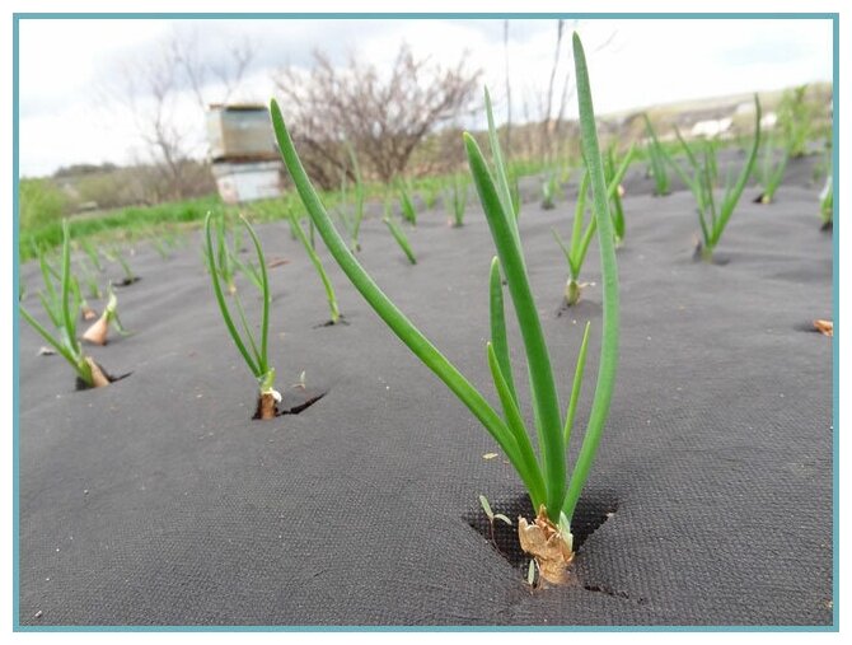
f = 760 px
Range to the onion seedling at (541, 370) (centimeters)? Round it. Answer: Around 26cm.
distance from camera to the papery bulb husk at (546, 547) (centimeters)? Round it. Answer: Around 29cm.
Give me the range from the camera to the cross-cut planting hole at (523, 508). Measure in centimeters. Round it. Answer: Around 32cm.
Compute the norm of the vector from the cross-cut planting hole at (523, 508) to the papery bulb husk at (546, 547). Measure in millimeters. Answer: Around 38mm.
